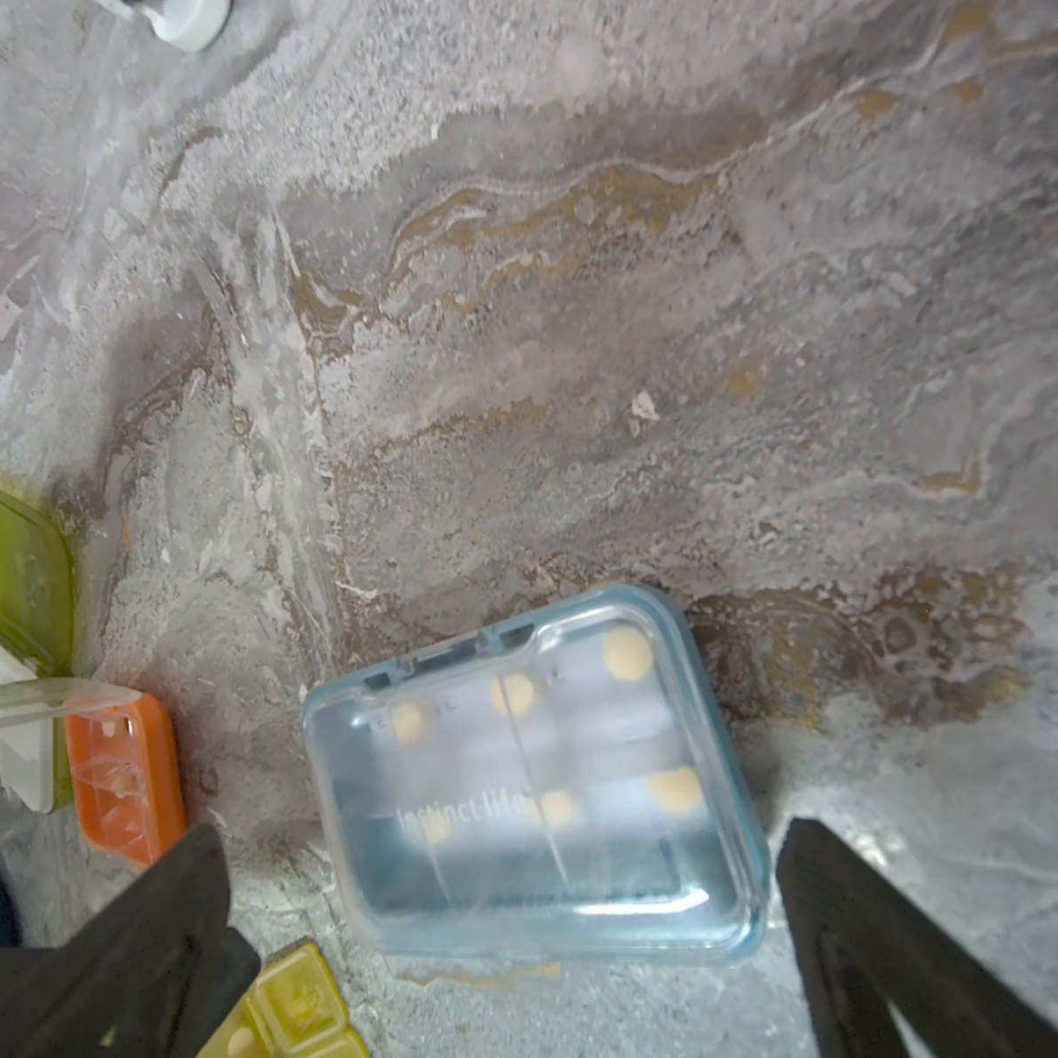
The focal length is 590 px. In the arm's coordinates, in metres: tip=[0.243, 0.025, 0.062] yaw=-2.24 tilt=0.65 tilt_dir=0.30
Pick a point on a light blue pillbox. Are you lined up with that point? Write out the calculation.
Light blue pillbox: at (532, 788)
Going straight down, the gripper lands at: (624, 740)
Error right in the image: about -0.023 m
Error up in the image: about -0.017 m
Image right, in the arm's axes = (cos(yaw), sin(yaw)) = (cos(-2.24), sin(-2.24)) = (-0.620, -0.784)
Image up, in the arm's axes = (-sin(yaw), cos(yaw)) = (0.784, -0.620)
Move = error right * image right + error up * image up = -0.023 * (-0.620, -0.784) + (-0.017) * (0.784, -0.620) = (0.001, 0.029) m
Target = tip + move = (0.243, 0.025) + (0.001, 0.029) = (0.244, 0.054) m
Distance to move = sqrt(0.001^2 + 0.029^2) = 0.029 m
Lined up (within 0.02 m)? 0.029 >= 0.02, so no
